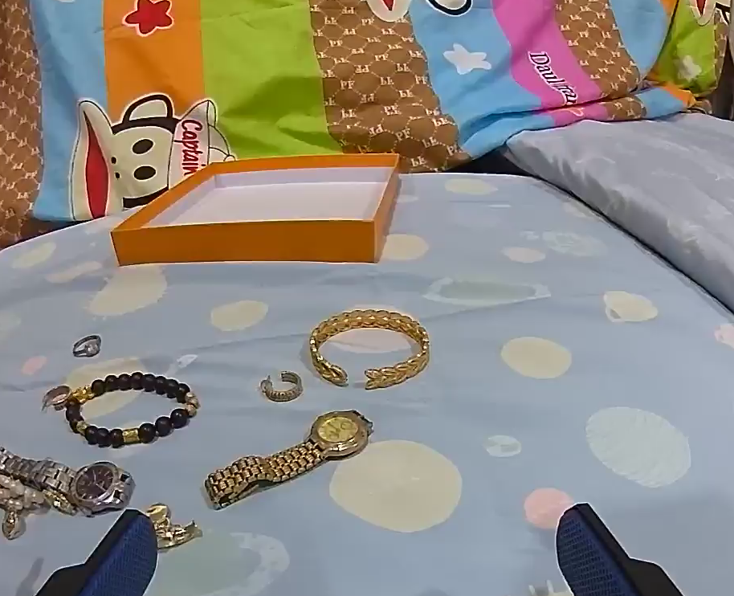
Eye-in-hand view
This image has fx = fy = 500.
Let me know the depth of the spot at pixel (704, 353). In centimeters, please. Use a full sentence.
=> The spot at pixel (704, 353) lies at roughly 23.1 centimeters from the camera.
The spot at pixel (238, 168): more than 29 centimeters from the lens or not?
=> Yes.
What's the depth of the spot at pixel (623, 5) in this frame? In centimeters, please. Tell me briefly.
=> The depth of the spot at pixel (623, 5) is 67.2 centimeters.
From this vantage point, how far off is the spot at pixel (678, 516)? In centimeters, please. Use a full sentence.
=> The range from the camera to the spot at pixel (678, 516) is 14.7 centimeters.
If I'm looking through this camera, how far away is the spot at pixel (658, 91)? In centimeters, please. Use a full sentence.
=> The distance between the lens and the spot at pixel (658, 91) is 71.9 centimeters.
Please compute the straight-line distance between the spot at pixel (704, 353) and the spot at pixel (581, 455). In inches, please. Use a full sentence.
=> The distance separating the spot at pixel (704, 353) and the spot at pixel (581, 455) is roughly 4.7 inches.
